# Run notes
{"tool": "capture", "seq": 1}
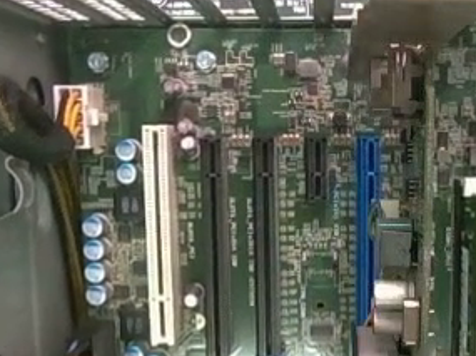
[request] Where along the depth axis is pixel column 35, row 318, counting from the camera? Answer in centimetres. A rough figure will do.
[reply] Approx. 25 cm.
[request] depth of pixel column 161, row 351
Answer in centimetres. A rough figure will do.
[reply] Approx. 28 cm.
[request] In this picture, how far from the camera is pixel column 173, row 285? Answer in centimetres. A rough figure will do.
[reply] Approx. 26 cm.
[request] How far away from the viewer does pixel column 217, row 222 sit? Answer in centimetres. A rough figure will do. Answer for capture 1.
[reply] Approx. 27 cm.
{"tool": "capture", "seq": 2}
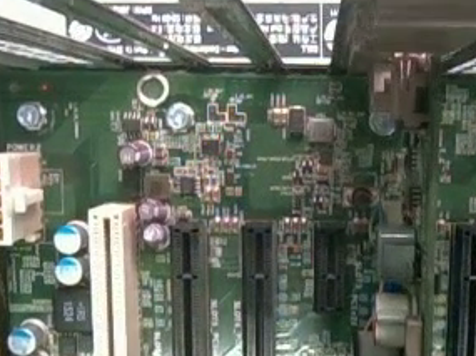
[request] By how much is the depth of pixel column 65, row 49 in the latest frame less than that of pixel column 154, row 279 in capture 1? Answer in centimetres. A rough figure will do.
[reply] 10 cm.
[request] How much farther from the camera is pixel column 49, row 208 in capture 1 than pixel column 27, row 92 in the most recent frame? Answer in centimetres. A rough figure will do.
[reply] 7 cm.
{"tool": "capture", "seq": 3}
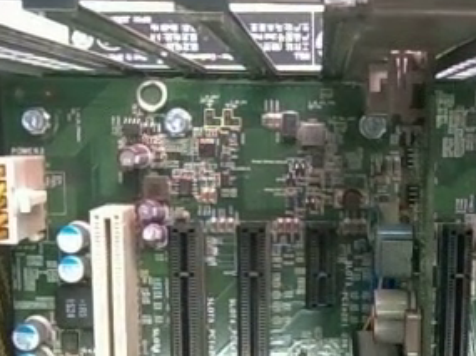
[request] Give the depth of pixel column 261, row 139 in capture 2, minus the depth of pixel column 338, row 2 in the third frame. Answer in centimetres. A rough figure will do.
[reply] 10 cm.
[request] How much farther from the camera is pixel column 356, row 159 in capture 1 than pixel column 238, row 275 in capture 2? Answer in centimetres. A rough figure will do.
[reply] 6 cm.
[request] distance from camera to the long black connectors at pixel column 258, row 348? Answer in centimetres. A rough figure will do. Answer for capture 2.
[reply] Approx. 20 cm.
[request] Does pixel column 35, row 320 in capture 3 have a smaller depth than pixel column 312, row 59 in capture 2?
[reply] No.
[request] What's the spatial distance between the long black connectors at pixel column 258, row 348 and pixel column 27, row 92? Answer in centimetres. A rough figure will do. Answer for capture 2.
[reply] Approx. 10 cm.
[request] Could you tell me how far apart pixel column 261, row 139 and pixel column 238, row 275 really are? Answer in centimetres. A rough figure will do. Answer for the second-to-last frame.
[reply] Approx. 4 cm.
